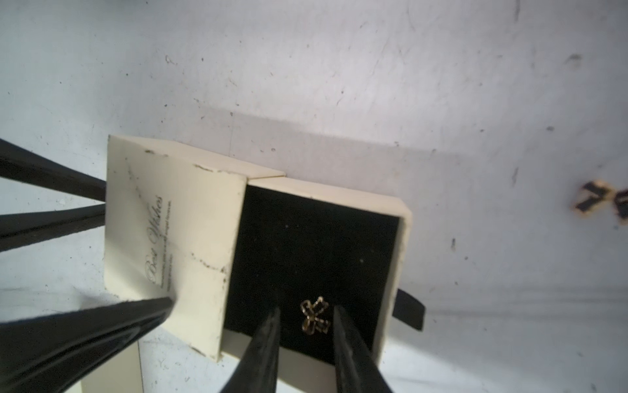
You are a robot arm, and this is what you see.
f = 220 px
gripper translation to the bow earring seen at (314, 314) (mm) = right: 3; up: 1; forward: 2
